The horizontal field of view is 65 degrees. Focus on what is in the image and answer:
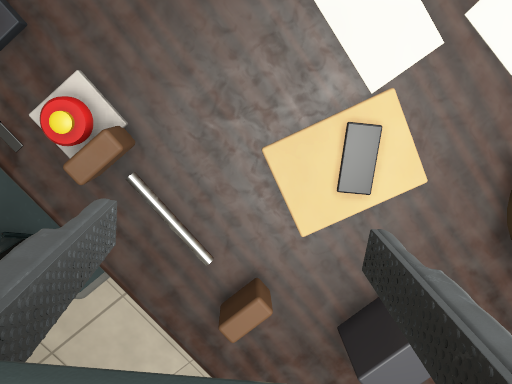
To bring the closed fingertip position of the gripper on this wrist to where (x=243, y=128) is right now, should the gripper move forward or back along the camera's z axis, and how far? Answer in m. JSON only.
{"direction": "forward", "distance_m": 0.521}

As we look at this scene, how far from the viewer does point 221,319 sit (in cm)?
74.3

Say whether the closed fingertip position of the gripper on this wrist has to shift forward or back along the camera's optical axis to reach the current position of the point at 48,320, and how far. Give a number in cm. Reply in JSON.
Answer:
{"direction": "back", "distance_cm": 7.6}

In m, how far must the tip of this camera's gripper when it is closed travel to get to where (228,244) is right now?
0.581

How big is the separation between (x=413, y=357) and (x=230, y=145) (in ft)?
1.572

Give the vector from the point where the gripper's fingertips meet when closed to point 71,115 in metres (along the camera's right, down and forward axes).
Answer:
(-0.288, -0.145, 0.435)

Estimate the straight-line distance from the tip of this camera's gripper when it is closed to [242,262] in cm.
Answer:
59.5

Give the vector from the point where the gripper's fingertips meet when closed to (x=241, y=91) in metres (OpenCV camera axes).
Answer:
(-0.019, -0.201, 0.505)

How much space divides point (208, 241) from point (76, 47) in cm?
41.4

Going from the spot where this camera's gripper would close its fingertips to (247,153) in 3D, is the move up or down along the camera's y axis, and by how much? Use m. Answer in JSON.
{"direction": "up", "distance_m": 0.094}

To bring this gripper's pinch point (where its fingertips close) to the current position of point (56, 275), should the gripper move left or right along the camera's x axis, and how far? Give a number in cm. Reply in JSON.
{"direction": "left", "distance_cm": 6.0}

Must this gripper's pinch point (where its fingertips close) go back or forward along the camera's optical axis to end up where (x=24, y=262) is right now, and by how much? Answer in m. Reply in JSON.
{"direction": "back", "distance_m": 0.080}

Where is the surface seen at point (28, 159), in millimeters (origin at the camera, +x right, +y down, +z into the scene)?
(-412, -59, 728)

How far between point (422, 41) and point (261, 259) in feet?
1.612

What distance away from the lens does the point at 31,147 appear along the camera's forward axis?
2.373 ft

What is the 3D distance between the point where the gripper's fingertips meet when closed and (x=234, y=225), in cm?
56.7

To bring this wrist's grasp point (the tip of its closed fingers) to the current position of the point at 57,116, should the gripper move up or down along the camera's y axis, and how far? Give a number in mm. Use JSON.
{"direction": "up", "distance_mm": 141}

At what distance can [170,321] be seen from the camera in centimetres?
81.6

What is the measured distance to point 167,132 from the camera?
0.725 metres

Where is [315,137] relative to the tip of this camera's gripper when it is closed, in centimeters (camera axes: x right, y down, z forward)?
(11.3, -12.1, 51.7)
